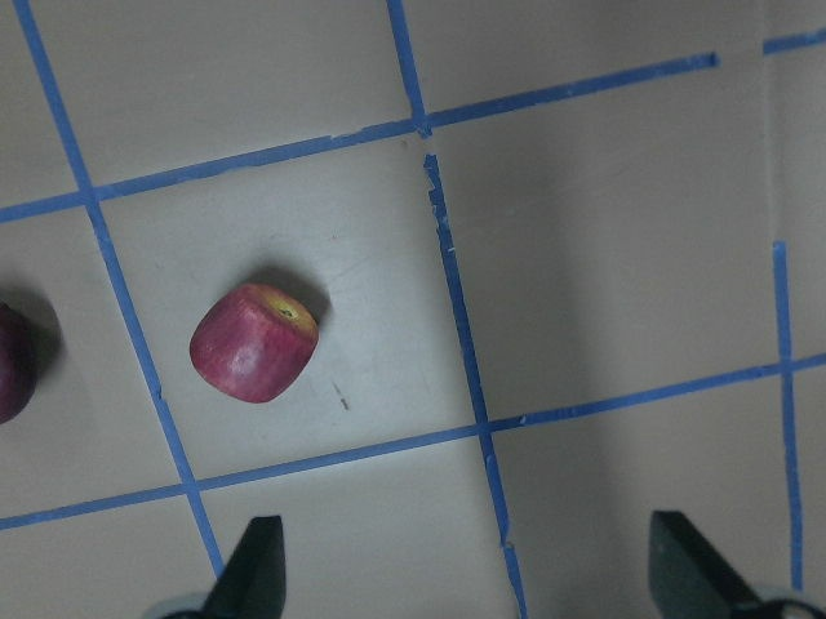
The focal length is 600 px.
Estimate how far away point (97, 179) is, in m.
0.411
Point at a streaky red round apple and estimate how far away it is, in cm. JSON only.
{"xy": [253, 342], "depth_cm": 39.5}
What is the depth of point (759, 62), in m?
0.399
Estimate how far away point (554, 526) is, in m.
0.497
